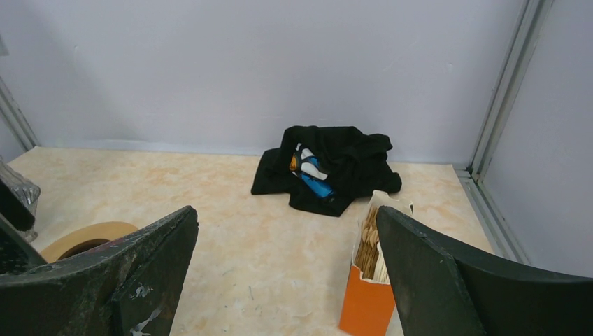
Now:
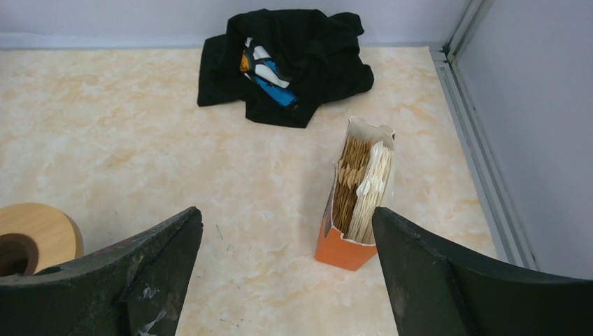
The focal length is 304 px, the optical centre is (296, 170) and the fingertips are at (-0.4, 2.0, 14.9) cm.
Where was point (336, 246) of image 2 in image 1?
[356, 294]
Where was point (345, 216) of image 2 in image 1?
[368, 273]
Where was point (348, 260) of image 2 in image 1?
[372, 319]
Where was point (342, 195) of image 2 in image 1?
[365, 253]
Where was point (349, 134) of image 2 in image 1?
[373, 205]
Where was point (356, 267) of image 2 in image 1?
[381, 332]
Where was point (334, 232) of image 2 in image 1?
[354, 271]
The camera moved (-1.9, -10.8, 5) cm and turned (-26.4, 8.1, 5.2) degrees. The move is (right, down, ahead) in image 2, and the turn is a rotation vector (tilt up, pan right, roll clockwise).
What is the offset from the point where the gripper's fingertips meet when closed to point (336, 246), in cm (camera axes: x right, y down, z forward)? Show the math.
Match in image 1: (356, 294)
Lens distortion: small
With the camera's turn undone = (356, 294) rotated by (26.4, -8.1, -5.2) degrees = (313, 143)
Disparity in y = 143 - 246 = -103 px
Pixels from centre = 143 - 170 = -27 px
Depth = (focal length * move down - pixels from centre * move ahead) / disparity = (304 * (-10.8) - (-27) * 5) / (-103) = (-3283.2 - (-135)) / (-103) = -3148.2 / (-103) = 30.6 cm
Right of the camera = (x - centre x) * depth / focal length = (336 - 296) * 30.6 / 304 = 4.0 cm
Down from the camera = (y - centre y) * depth / focal length = (246 - 170) * 30.6 / 304 = 7.6 cm
Offset = (right, down, depth) - fingertips = (4.0, 7.6, 30.6) - (-0.4, 2.0, 14.9) = (4.4, 5.6, 15.7) cm
If I closed now, would that point be between the fingertips? no
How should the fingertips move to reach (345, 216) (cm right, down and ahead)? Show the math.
Match in image 1: (368, 273)
Lens distortion: small
With the camera's turn undone = (368, 273) rotated by (26.4, -8.1, -5.2) degrees = (323, 124)
Disparity in y = 124 - 216 = -92 px
Pixels from centre = 124 - 170 = -46 px
Depth = (focal length * move down - pixels from centre * move ahead) / disparity = (304 * (-10.8) - (-46) * 5) / (-92) = (-3283.2 - (-230)) / (-92) = -3053.2 / (-92) = 33.2 cm
Right of the camera = (x - centre x) * depth / focal length = (345 - 296) * 33.2 / 304 = 5.4 cm
Down from the camera = (y - centre y) * depth / focal length = (216 - 170) * 33.2 / 304 = 5.0 cm
Offset = (right, down, depth) - fingertips = (5.4, 5.0, 33.2) - (-0.4, 2.0, 14.9) = (5.8, 3.0, 18.3) cm
If I closed now, would that point be between the fingertips? no
